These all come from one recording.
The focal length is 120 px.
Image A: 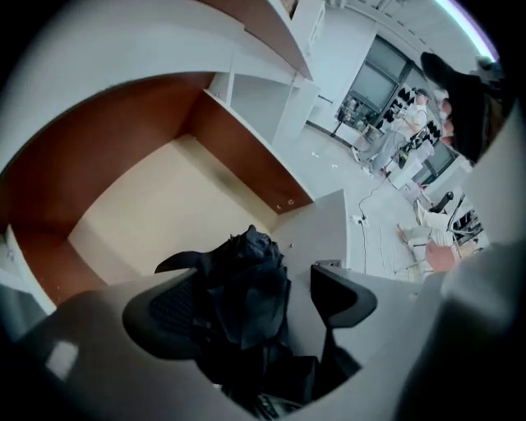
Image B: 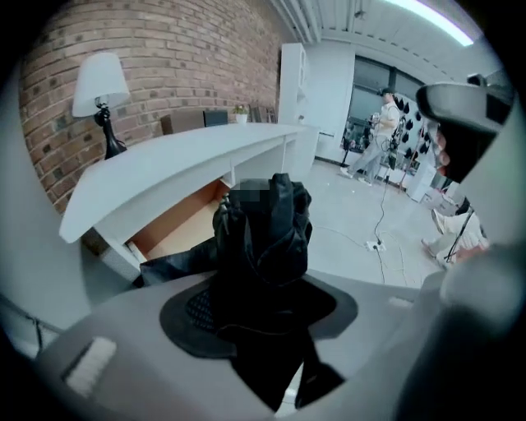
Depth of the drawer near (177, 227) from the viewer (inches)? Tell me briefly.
It's 12.6 inches away.
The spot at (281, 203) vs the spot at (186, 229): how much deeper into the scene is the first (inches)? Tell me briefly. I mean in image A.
The spot at (281, 203) is farther by 2.8 inches.
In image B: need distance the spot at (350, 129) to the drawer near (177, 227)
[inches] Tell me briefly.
Looks like 132.1 inches.
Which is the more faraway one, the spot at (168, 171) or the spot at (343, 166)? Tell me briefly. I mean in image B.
The spot at (343, 166), by depth.
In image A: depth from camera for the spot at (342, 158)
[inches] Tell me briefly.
It's about 68.1 inches away.
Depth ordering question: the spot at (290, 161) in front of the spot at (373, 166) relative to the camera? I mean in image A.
Yes.
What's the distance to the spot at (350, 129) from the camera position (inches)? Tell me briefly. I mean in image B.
About 82.9 inches from the camera.
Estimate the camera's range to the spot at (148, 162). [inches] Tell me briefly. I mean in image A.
That's 5.9 inches.
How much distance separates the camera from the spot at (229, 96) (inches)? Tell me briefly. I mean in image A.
Roughly 5.8 inches from the viewpoint.
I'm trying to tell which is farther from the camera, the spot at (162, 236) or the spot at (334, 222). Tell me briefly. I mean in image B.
The farther one is the spot at (334, 222).
